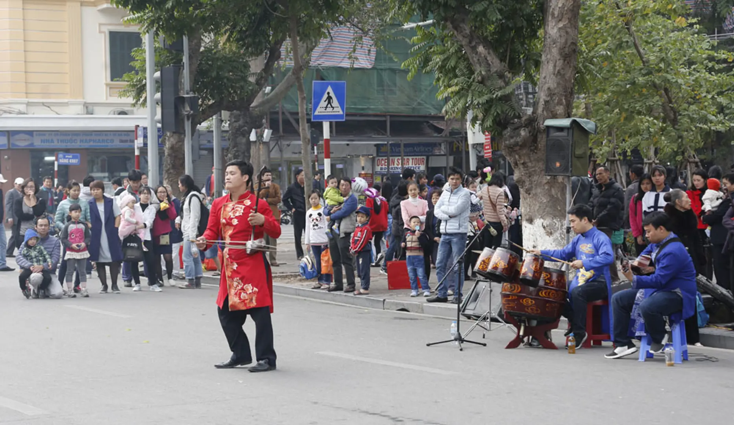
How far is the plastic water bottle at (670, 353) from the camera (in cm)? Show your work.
Endpoints: (669, 343), (668, 366)
True size ~ 20.9 cm
Size in the image = sqrt((669 - 668)**2 + (366 - 343)**2) = 23 px
Focal length ~ 990 px
Depth = focal length * true size / size in the image = 990 * 20.9 / 23 = 899.6 cm
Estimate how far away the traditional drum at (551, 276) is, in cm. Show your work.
Endpoints: (539, 281), (567, 286)
True size ~ 28.8 cm
Size in the image = sqrt((567 - 539)**2 + (286 - 281)**2) = 28 px
Depth = focal length * true size / size in the image = 990 * 28.8 / 28 = 1018.3 cm
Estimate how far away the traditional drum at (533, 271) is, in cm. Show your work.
Endpoints: (536, 254), (527, 285)
True size ~ 32.4 cm
Size in the image = sqrt((536 - 527)**2 + (285 - 254)**2) = 32 px
Depth = focal length * true size / size in the image = 990 * 32.4 / 32 = 1002.4 cm
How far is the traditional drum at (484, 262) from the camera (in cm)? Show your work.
Endpoints: (487, 247), (481, 275)
True size ~ 30.2 cm
Size in the image = sqrt((487 - 481)**2 + (275 - 247)**2) = 29 px
Depth = focal length * true size / size in the image = 990 * 30.2 / 29 = 1031.0 cm
